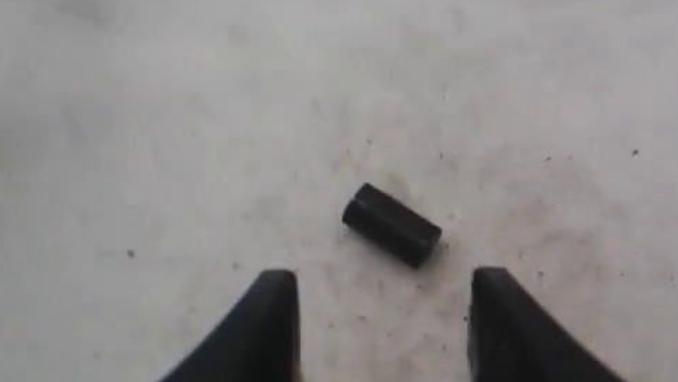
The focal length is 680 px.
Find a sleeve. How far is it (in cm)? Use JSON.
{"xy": [392, 224], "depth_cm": 26.0}
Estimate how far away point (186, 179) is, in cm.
28.8
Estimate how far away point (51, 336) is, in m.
0.262
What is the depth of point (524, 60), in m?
0.305
